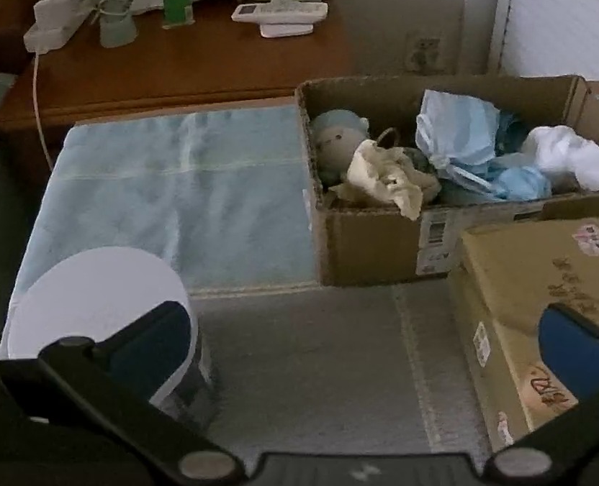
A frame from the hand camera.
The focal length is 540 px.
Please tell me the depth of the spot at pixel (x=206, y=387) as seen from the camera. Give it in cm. 26.4
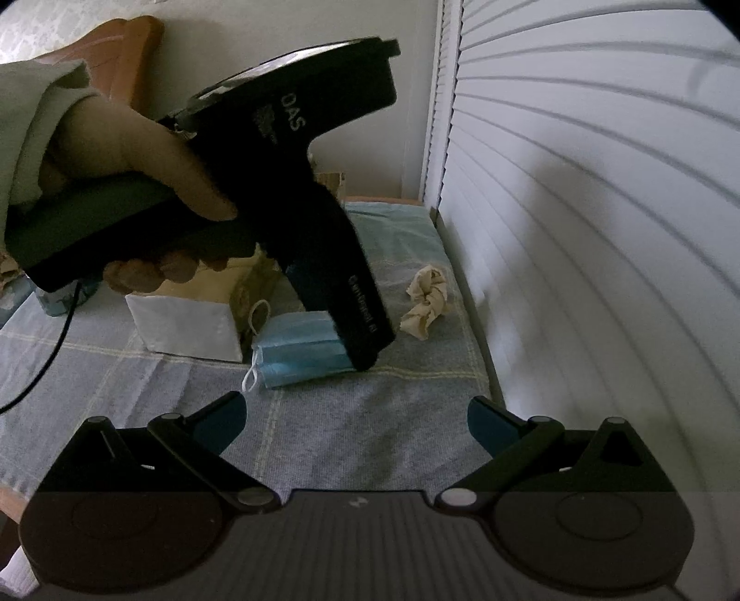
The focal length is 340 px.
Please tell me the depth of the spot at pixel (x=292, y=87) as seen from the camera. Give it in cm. 10.1
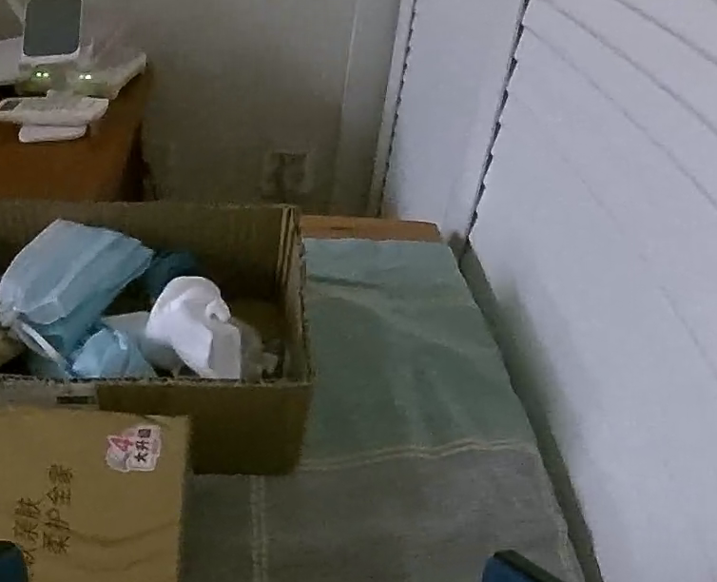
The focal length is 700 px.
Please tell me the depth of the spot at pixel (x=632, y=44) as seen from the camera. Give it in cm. 31.9
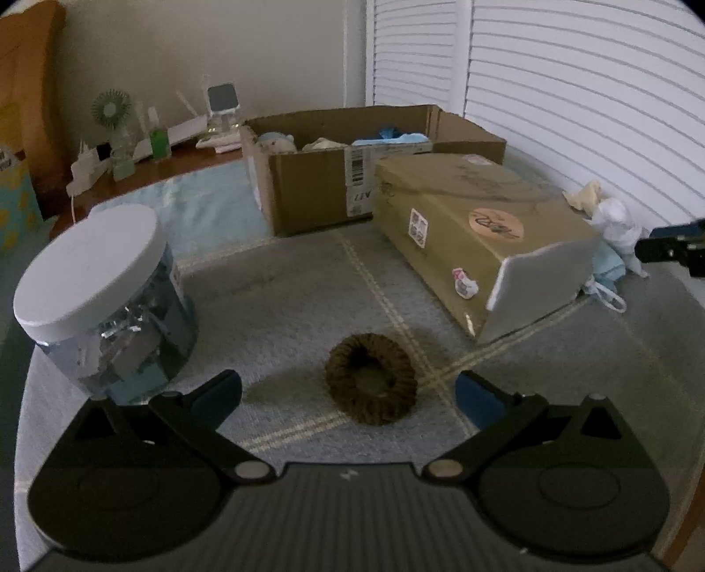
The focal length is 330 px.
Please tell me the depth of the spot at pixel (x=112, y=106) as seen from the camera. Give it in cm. 46.5
